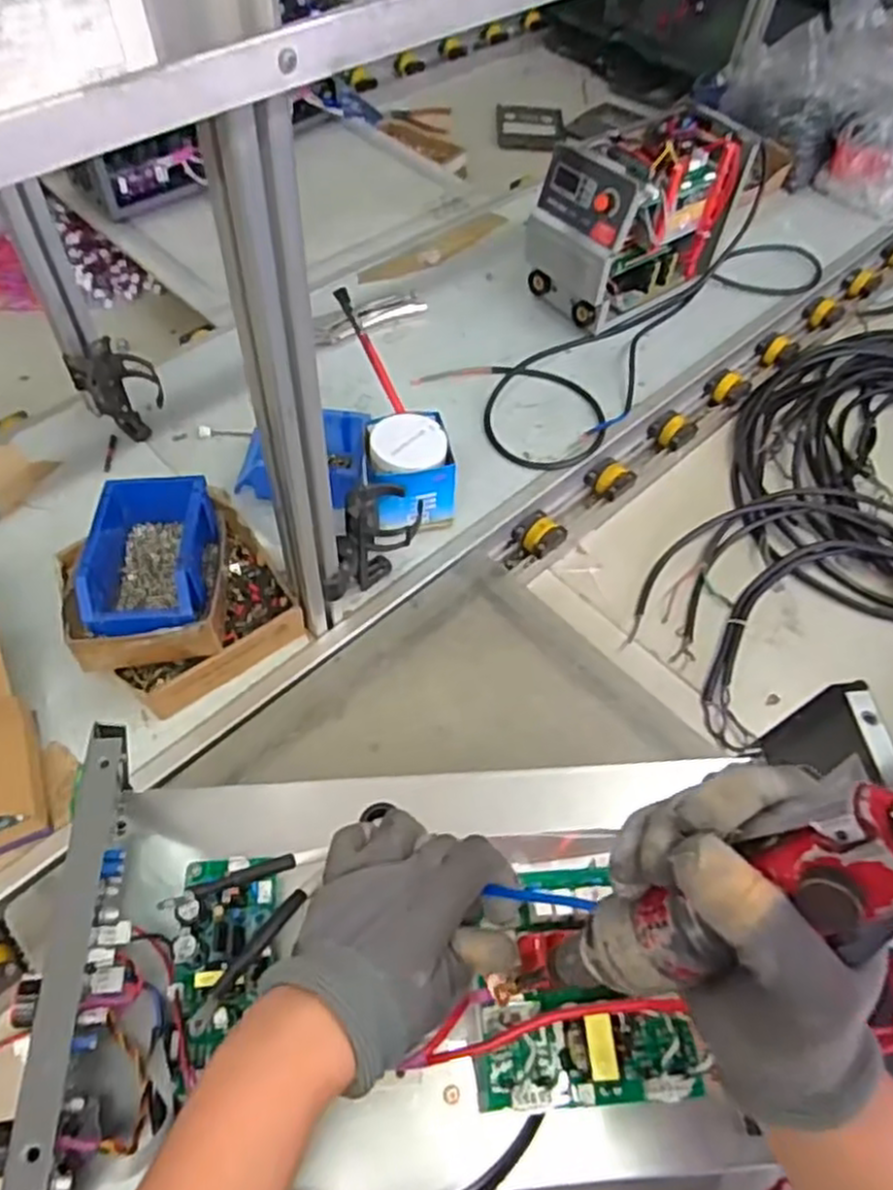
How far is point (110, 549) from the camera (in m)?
0.70
